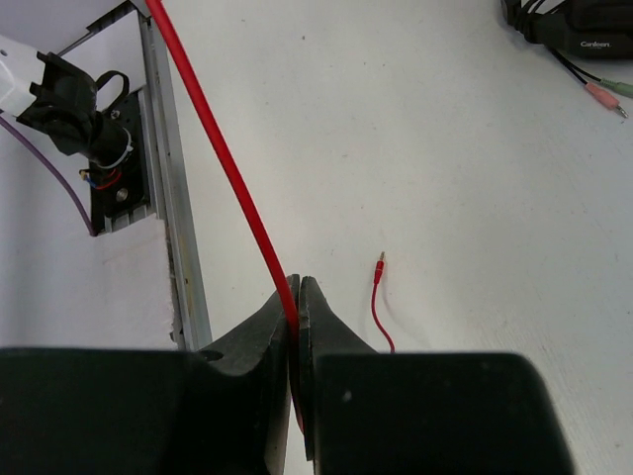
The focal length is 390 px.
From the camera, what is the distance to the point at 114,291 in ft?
1.61

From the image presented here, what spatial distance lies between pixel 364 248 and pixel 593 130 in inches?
9.32

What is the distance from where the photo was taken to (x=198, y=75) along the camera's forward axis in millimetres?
565

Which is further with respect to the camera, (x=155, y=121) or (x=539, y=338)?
(x=155, y=121)

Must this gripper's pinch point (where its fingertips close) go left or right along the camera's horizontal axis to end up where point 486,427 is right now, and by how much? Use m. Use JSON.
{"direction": "right", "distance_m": 0.019}

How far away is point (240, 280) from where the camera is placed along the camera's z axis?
1.414 feet

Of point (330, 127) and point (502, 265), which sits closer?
point (502, 265)

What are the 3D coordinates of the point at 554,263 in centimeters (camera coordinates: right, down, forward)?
(20.3, 1.7, 32.8)

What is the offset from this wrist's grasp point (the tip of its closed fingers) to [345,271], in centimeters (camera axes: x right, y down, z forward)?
(3.5, 1.2, 24.2)

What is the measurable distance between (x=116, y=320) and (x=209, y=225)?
165mm

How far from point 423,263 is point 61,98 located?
438mm

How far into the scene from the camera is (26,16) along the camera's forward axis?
654mm

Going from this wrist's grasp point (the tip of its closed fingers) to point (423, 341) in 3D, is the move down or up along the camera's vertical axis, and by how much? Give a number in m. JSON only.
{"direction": "down", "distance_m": 0.071}

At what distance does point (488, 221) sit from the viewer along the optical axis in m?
0.36

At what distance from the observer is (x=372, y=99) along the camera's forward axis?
446 millimetres

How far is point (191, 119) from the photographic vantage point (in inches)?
21.30

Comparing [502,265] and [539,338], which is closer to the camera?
[539,338]

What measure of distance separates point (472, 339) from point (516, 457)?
334 mm

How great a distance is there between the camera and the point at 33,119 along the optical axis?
0.44 m

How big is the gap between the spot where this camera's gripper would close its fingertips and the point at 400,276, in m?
0.24

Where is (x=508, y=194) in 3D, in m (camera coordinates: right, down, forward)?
(0.179, -0.046, 0.360)

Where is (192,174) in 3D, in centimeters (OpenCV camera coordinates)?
(-16.3, -9.0, 50.7)

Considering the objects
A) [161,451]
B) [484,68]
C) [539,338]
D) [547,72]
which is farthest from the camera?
[484,68]

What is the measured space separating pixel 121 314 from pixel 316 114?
34.2cm

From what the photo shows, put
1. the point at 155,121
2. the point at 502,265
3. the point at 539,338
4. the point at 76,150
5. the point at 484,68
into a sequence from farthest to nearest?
the point at 155,121
the point at 76,150
the point at 484,68
the point at 502,265
the point at 539,338

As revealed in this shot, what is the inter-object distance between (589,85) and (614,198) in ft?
0.37

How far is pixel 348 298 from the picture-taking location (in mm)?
382
